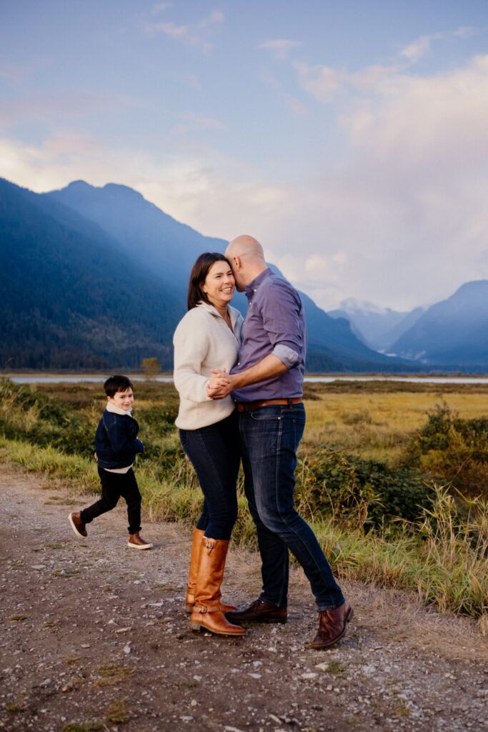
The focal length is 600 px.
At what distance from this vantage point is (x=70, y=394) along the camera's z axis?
38781mm

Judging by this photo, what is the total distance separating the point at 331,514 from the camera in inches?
267

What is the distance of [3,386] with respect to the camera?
1497 cm

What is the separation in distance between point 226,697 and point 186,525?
3.51 meters

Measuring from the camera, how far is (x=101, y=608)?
3766mm

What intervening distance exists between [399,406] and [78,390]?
74.5 ft

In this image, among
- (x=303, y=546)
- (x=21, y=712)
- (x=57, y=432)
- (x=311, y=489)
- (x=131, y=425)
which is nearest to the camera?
(x=21, y=712)

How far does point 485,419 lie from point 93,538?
10.9 metres

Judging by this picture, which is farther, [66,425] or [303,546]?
[66,425]

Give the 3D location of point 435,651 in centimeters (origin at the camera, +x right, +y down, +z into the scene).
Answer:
(103, 153, 321)

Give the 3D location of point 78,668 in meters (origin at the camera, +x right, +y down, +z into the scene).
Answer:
(-0.81, 1.48, 2.93)

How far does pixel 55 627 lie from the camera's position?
136 inches

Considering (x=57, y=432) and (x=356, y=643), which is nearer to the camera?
(x=356, y=643)

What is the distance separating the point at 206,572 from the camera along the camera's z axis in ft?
11.1

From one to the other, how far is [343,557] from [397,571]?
43 cm

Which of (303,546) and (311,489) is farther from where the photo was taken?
(311,489)

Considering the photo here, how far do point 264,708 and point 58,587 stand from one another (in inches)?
83.2

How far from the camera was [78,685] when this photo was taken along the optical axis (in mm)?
2758

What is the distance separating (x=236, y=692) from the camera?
2.70 meters

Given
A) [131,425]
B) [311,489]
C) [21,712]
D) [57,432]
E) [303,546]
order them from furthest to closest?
1. [57,432]
2. [311,489]
3. [131,425]
4. [303,546]
5. [21,712]

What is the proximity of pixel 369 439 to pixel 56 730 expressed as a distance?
55.3 feet

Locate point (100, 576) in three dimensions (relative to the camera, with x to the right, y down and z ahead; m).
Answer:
(-1.07, 1.57, 4.45)

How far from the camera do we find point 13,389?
1513cm
